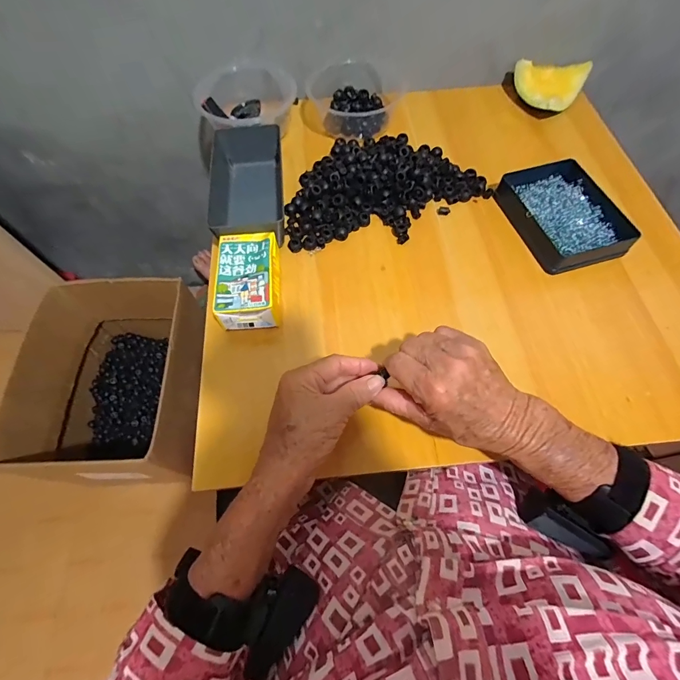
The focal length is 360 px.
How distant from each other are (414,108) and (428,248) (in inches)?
10.97

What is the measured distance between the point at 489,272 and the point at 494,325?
7.6 cm

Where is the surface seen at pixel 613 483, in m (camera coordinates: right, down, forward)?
(0.202, 0.107, 0.269)

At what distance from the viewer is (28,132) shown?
654 millimetres

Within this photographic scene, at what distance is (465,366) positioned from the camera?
276mm

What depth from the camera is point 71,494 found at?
2.828 feet

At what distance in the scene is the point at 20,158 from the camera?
0.697 meters

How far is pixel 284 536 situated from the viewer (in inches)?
13.65

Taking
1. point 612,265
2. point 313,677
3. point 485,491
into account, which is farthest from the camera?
point 612,265

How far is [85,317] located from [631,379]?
3.251 feet

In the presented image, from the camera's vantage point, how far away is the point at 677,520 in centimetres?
25.7

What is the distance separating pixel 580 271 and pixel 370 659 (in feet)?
1.453

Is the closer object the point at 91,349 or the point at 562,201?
the point at 562,201

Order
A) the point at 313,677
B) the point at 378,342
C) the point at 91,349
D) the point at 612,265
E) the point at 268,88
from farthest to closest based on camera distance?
the point at 91,349 → the point at 268,88 → the point at 612,265 → the point at 378,342 → the point at 313,677

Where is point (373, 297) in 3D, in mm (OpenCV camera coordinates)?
(39, -50, 428)

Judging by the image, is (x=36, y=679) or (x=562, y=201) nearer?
(x=562, y=201)

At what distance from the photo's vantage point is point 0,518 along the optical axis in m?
0.872

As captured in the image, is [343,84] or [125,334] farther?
[125,334]

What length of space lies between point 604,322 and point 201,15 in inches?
25.91

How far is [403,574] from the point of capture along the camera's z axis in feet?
0.812

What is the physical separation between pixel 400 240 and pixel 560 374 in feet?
0.789

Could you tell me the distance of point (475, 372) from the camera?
28.0 cm

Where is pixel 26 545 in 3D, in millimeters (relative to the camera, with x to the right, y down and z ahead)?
(-716, 469, 832)
